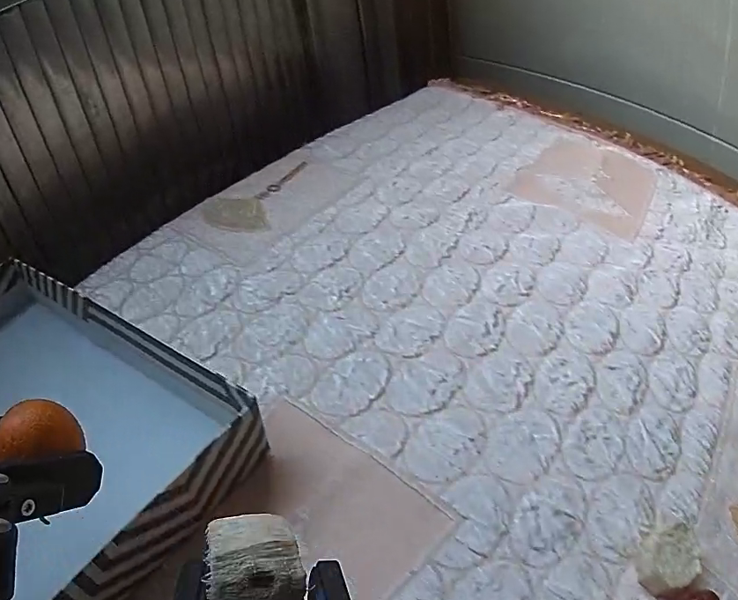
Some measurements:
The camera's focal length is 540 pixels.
Estimate the distance that separates the point at (x=464, y=155) and the point at (x=229, y=266). [centimetres] No need to be exact. Just the number.
23

What depth does the camera see the point at (x=464, y=155) at? [centimetres] No need to be exact. Just the number.
45

How much is the distance from the point at (x=463, y=538) to the point at (x=91, y=574)? [centimetres] No need to be exact. Just the number.
14

Which is the more distant of the point at (x=497, y=527) and the point at (x=229, y=266)?
point at (x=229, y=266)

Tell me whether the point at (x=463, y=538) is closer to the camera than the point at (x=616, y=380). Yes or no?
yes

